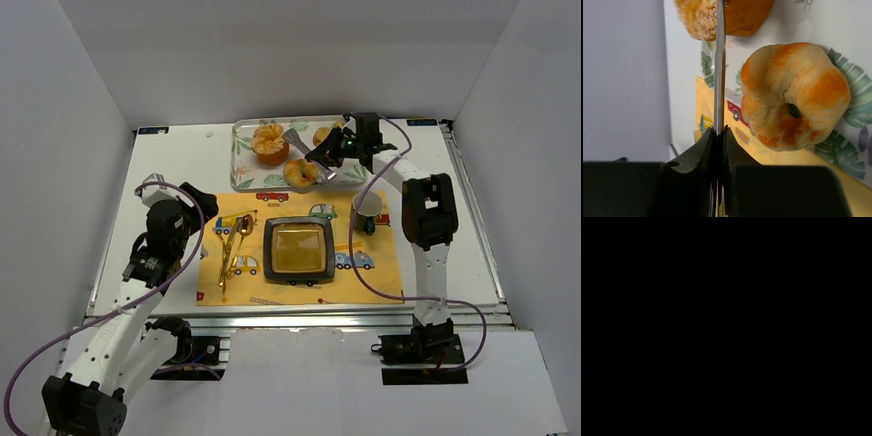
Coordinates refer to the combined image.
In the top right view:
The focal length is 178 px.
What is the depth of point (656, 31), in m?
0.63
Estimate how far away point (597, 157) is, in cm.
71.5
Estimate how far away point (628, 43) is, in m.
0.61
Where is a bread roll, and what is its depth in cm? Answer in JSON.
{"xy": [795, 96], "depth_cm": 15.3}
